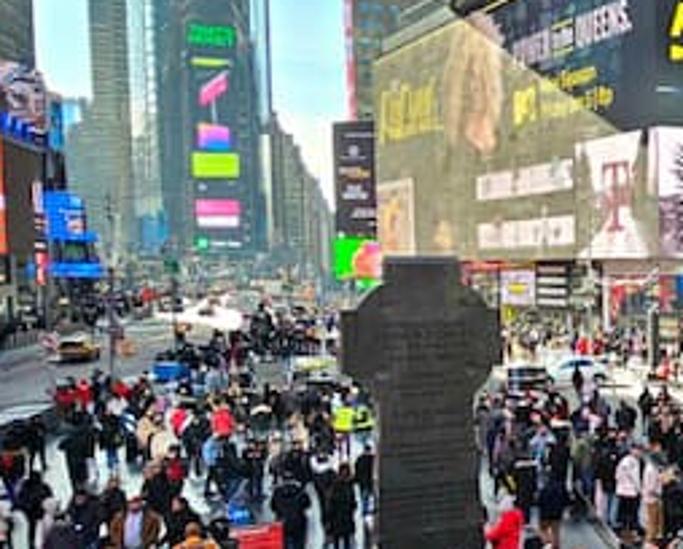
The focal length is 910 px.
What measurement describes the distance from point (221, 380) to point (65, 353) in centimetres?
1680

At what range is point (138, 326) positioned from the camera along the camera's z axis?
69.5 metres

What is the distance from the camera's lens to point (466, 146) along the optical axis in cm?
7049

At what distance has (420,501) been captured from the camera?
10.2 m

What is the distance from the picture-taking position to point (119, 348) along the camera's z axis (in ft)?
150

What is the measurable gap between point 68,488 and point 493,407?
9.14m

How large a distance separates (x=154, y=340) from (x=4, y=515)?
42.9 meters

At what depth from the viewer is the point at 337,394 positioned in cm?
2336

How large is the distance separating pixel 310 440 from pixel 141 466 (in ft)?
12.5

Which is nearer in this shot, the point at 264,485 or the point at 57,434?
the point at 264,485

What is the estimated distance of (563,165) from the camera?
56.2 metres

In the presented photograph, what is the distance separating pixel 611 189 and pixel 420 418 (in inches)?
1688

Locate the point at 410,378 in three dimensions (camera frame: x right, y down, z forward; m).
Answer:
(0.82, 1.19, 10.37)

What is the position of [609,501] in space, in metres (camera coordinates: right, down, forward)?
(4.44, 3.77, 14.45)

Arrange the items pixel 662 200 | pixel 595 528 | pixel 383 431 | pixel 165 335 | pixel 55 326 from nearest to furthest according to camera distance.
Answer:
pixel 383 431, pixel 595 528, pixel 662 200, pixel 165 335, pixel 55 326

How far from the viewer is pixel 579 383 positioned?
2457 centimetres

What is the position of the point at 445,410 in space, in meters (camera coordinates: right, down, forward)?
(1.22, 1.57, 10.38)

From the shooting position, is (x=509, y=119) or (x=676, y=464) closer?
(x=676, y=464)

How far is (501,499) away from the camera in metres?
16.6

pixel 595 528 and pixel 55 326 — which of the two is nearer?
pixel 595 528

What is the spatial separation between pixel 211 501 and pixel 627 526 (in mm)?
7514

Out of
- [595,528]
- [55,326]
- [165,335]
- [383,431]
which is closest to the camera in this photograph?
[383,431]

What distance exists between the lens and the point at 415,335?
10392 millimetres
